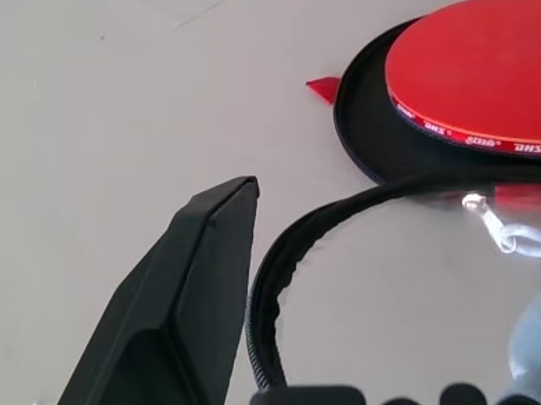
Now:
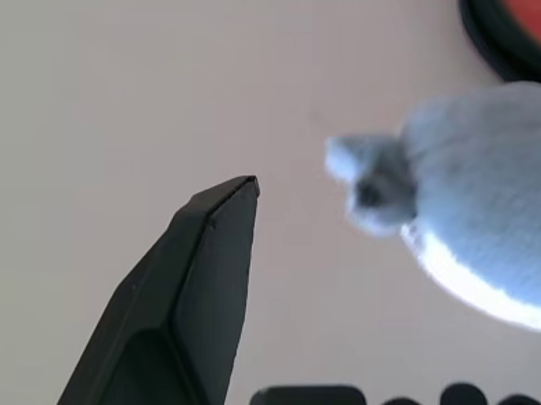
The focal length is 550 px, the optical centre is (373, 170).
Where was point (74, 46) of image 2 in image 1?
hidden
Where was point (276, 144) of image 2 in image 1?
[401, 280]
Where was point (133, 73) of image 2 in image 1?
[281, 215]
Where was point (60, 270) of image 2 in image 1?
hidden
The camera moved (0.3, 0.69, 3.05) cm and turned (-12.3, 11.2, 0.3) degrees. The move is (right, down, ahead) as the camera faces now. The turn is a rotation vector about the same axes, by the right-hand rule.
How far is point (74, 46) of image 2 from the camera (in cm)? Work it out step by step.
In image 1: hidden, so can't triangulate
Estimated depth ≈ 25.6 cm
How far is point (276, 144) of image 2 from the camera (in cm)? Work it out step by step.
In image 1: (401, 280)
Lens distortion: small
Without the rotation = (401, 280) rotated by (12.3, -11.2, -0.3) degrees = (293, 161)
Disparity in x = 293 - 276 = 17 px
Pixels from centre = 293 - 373 = -80 px
Depth = (focal length * move right - pixels from centre * move ahead) / disparity = (550 * 0.3 - (-80) * 3.05) / 17 = (165 - (-244)) / 17 = 409 / 17 = 24.1 cm
